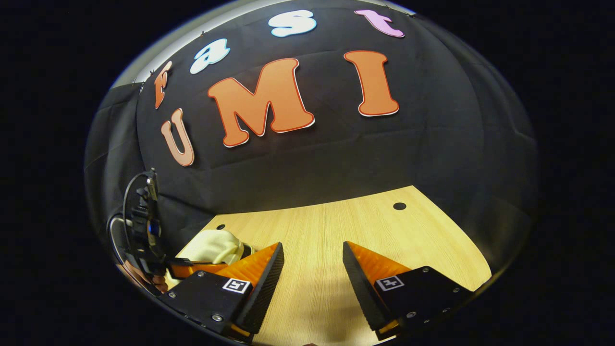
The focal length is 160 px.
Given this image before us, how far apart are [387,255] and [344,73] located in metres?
0.636

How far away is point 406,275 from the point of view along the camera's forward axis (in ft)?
0.215

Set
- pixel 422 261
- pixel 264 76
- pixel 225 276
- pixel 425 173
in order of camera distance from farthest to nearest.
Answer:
pixel 425 173 > pixel 264 76 > pixel 422 261 > pixel 225 276

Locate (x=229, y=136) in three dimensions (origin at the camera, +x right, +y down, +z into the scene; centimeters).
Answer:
(-29.3, -16.9, 50.1)

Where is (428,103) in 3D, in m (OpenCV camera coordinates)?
(0.463, -0.324, 0.398)

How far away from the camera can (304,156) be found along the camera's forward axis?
543 millimetres

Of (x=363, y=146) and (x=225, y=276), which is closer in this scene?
(x=225, y=276)

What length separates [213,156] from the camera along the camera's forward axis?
542 mm

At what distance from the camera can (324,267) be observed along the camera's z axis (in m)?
0.354

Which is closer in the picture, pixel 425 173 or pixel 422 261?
pixel 422 261

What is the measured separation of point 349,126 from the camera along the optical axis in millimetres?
480

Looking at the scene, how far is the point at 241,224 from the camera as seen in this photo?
0.631m

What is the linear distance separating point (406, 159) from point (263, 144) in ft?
1.816

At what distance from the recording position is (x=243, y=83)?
0.408 metres

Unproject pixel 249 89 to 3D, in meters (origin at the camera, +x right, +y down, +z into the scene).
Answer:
(-0.201, -0.336, 0.419)

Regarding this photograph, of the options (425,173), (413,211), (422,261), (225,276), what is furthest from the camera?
(425,173)

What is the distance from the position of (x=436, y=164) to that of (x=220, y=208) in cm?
107.1

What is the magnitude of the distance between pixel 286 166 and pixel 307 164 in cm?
8.0

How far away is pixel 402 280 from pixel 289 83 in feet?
1.816

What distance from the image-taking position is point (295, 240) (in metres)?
0.485

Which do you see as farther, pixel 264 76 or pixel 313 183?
pixel 313 183

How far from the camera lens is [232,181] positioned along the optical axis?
0.602m

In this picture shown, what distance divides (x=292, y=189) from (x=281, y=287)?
1.364 feet
